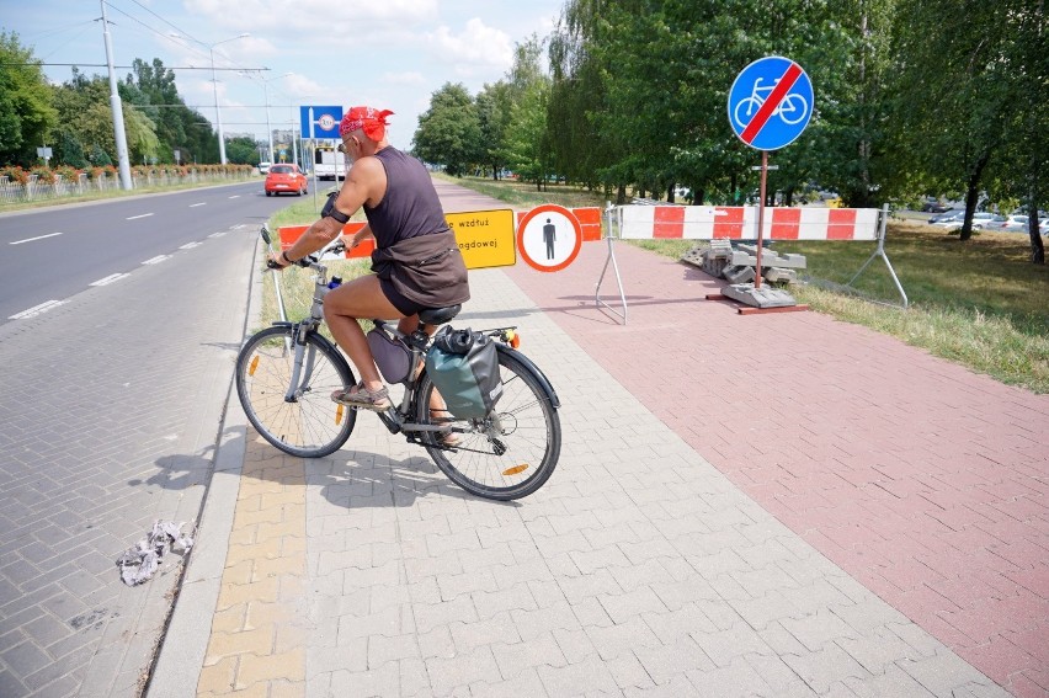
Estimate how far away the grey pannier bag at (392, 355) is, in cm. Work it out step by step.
Edges: (376, 326), (404, 381)
Real span ~ 33.6 cm
Apparent span = sqrt((404 - 376)**2 + (381 - 326)**2) = 62 px
Focal length ~ 680 px
Distance = focal length * real span / apparent span = 680 * 33.6 / 62 = 368.5 cm
